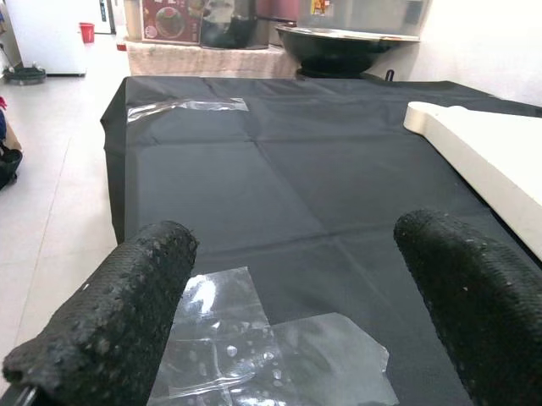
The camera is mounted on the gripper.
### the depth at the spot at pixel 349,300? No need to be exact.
21 cm.

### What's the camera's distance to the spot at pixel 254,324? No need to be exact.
19 cm.

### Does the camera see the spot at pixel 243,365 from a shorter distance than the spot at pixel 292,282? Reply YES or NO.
YES.

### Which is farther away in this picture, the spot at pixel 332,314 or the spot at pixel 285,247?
The spot at pixel 285,247.

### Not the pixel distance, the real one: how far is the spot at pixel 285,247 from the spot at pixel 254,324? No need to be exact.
7 cm.

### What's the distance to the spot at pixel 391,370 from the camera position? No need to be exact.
17 cm.

